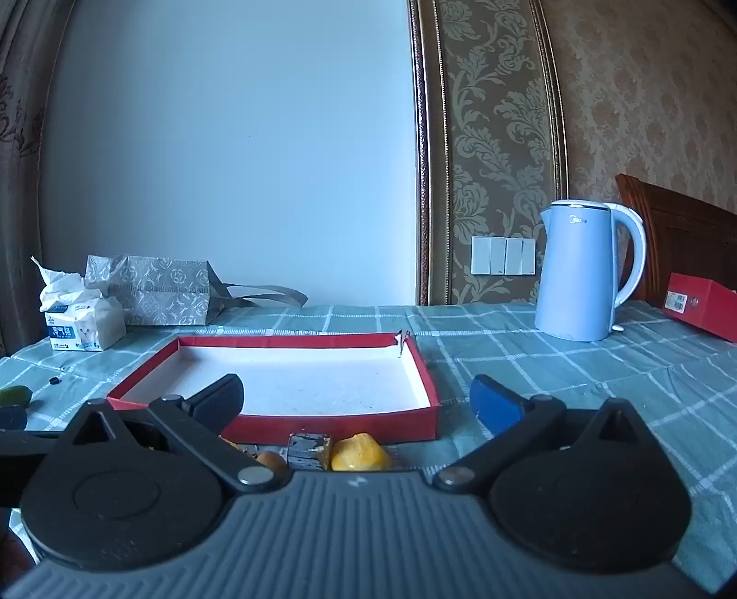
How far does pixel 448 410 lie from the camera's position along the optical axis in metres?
0.325

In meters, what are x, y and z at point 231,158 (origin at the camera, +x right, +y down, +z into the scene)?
(-0.325, -0.354, 0.809)

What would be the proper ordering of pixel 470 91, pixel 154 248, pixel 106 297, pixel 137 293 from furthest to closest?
pixel 154 248 → pixel 470 91 → pixel 137 293 → pixel 106 297

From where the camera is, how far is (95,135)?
2.534 ft

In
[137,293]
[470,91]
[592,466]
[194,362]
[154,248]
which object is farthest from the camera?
[154,248]

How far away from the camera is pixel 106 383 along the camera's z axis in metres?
0.346

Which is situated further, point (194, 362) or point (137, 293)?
point (137, 293)

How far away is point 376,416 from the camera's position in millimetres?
267

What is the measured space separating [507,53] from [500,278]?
1.989ft

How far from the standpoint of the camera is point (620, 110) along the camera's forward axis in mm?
735

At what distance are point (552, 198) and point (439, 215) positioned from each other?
32.1 cm

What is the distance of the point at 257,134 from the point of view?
798 millimetres

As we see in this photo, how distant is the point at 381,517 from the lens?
4.7 centimetres

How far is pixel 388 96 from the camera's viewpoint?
0.771m

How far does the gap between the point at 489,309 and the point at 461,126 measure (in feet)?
1.406

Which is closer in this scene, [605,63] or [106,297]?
[106,297]

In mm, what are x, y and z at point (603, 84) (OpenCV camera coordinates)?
(785, -661, 719)

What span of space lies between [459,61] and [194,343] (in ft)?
2.750

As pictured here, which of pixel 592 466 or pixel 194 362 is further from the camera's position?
pixel 194 362

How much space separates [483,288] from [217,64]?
94.0 cm

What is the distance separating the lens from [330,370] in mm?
416

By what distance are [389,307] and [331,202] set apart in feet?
1.010

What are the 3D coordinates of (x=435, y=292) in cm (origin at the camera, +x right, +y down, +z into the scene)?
(18.6, -0.3, 78.4)
